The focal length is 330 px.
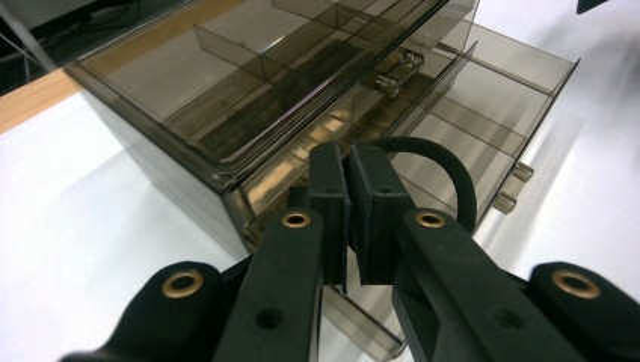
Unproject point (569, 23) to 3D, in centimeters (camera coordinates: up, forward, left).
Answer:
(16.9, 34.8, -26.7)

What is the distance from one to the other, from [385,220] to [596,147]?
0.846 feet

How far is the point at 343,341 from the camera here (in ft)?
0.583

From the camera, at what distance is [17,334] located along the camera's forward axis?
18.9cm

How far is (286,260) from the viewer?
64mm

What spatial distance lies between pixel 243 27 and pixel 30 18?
5.044 feet

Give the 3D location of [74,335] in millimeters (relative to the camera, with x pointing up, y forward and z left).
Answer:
(-89, 187, 141)

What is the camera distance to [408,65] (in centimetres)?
17.4

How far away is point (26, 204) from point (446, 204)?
307 mm

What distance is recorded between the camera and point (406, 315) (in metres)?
0.075

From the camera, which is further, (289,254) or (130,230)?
(130,230)

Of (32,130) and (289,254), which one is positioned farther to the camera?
(32,130)

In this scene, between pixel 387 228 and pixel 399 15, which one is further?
pixel 399 15

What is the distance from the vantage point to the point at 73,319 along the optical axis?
0.192m

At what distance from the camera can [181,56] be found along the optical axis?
204 mm

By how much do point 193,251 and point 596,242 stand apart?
0.841 feet

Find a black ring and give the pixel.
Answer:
(444, 177)

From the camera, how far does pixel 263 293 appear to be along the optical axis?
0.056 m
